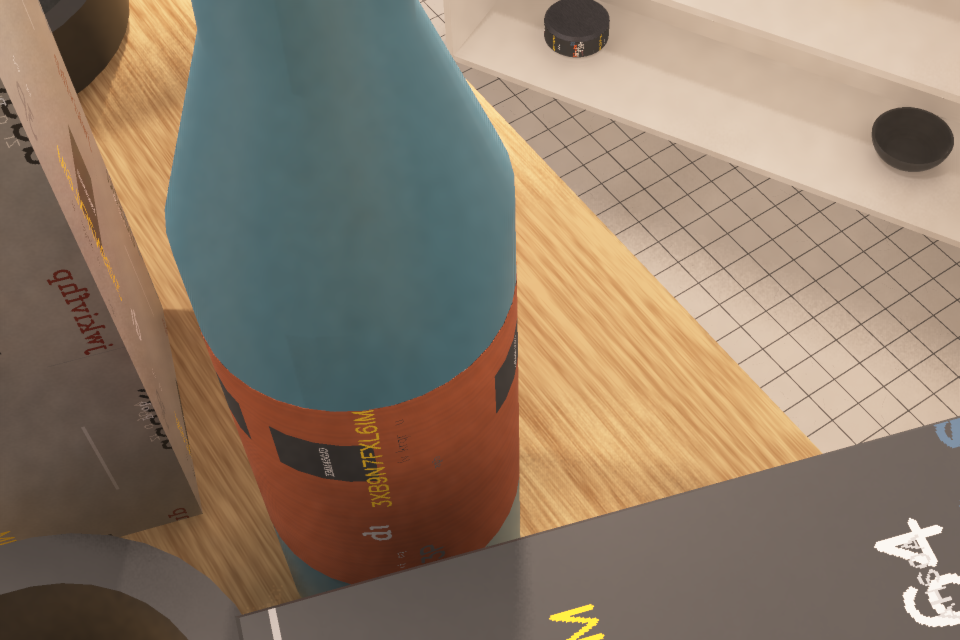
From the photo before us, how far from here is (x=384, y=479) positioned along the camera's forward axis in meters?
0.241

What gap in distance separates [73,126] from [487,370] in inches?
4.62

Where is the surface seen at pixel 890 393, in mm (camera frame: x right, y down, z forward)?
(439, 79, 1363)

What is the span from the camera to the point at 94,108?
0.426 meters

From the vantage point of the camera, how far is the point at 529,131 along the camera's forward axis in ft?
5.250

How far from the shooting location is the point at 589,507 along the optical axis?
33.5 centimetres

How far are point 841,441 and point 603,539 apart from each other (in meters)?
1.162

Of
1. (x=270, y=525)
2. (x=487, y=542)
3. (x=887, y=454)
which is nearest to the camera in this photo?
(x=887, y=454)

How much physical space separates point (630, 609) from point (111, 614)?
130 mm

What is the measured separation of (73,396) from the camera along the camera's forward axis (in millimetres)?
281

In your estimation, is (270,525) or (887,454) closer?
(887,454)

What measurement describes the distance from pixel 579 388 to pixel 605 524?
0.419 ft

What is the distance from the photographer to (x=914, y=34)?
4.491ft

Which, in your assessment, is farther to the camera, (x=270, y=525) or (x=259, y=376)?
(x=270, y=525)

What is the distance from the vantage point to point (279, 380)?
21.5 centimetres

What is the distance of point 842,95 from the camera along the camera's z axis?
160.6 centimetres

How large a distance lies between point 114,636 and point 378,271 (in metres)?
0.150

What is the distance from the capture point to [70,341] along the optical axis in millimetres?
266

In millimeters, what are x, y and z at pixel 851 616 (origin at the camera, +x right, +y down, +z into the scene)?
(64, 51, 218)

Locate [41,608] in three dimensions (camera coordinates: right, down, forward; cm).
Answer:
(-9.8, 6.4, 28.4)

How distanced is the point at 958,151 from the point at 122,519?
1.414m

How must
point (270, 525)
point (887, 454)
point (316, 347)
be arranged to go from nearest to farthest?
point (316, 347) < point (887, 454) < point (270, 525)
